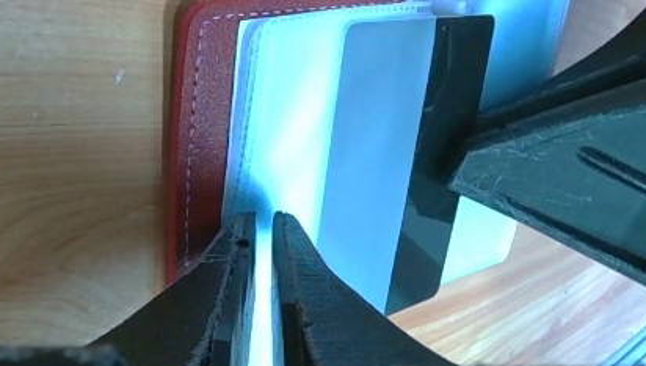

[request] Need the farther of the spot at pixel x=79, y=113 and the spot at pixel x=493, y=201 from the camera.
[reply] the spot at pixel x=493, y=201
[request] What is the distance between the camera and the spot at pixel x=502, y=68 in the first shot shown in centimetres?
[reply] 20.0 cm
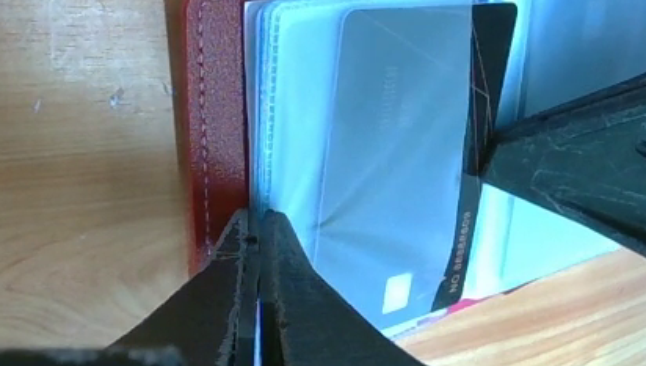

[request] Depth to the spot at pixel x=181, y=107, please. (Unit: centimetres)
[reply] 13.6 cm
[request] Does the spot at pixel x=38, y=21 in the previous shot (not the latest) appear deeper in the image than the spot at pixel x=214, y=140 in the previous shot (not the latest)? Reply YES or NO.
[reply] NO
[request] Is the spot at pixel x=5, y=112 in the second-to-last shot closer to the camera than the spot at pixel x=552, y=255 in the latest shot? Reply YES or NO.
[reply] YES
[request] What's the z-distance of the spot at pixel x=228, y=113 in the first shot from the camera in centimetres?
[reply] 13.2 cm
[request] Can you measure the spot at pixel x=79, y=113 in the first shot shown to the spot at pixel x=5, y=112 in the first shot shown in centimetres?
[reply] 1.3 cm
